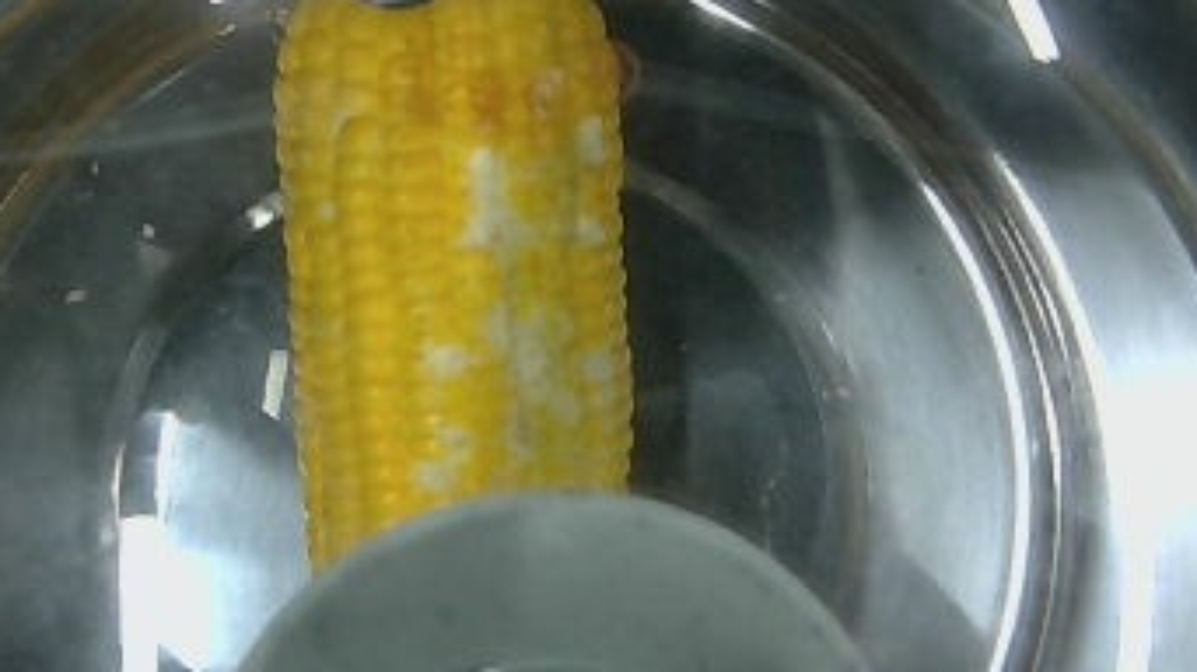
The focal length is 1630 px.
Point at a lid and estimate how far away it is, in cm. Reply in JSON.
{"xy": [1076, 309], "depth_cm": 21.9}
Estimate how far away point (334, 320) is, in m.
0.233
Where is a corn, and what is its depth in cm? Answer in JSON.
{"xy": [453, 120], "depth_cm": 22.5}
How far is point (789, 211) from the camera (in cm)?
25.2
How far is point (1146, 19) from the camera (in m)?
0.190
